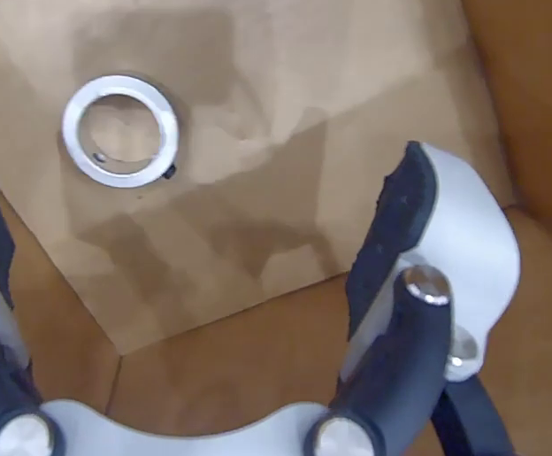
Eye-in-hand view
Q1. How far off is the point at <142, 342> from the point at <1, 373>? (in inches) Round it. Leave out the unit.
A1. 7

Q2. How far off is the point at <390, 279> from the point at <203, 240>? (in inches) Round it. Leave out the unit.
A2. 5

Q3. How far off is the point at <511, 346> from the point at <443, 272>? (in inches) Round it. Leave out the unit.
A3. 4

Q4. How far away from the viewer does the point at <142, 342> sit? (in inches) Round it. Leave out the unit.
A4. 9

Q5. Which sits closer to the camera, the point at <443, 272> or the point at <104, 402>, in this frame?
A5. point at <443, 272>

Q6. How far does the camera sit from the point at <390, 279>? (in inches) Round it. Leave out the unit.
A6. 3

Q7. Figure out whether the point at <511, 346> or the point at <203, 240> is nearer the camera.
A7. point at <511, 346>

Q8. The point at <1, 373> is how far from the camera? (in inches) Round it. Leave out the unit.
A8. 3

